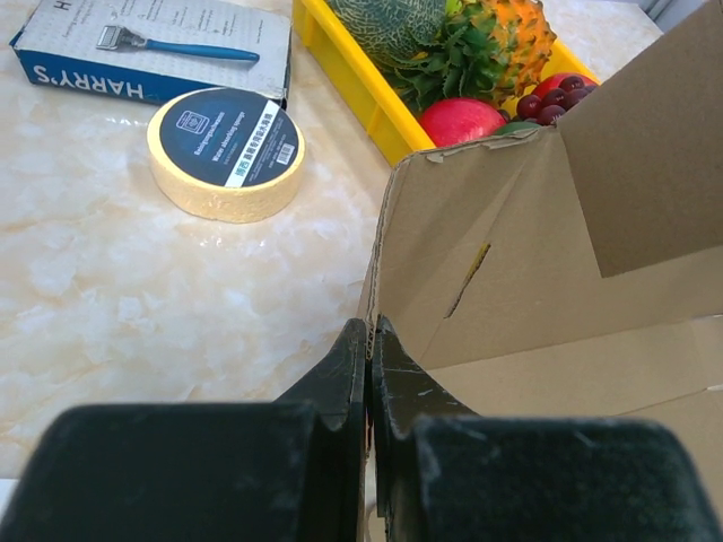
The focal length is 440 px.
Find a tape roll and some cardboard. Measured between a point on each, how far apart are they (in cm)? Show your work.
Tape roll: pixel (227, 149), depth ≈ 30.5 cm
Cardboard: pixel (546, 273), depth ≈ 24.6 cm
Gap across the image ≈ 21.5 cm
Depth gap = 30.5 − 24.6 = 5.9 cm
Distance = √(gap across the image² + depth gap²) = √(21.5² + 5.9²) = 22.3 cm
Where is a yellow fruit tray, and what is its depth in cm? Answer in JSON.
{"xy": [392, 127], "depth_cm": 35.9}
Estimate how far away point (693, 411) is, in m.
0.34
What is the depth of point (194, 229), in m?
0.31
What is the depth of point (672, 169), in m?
0.14
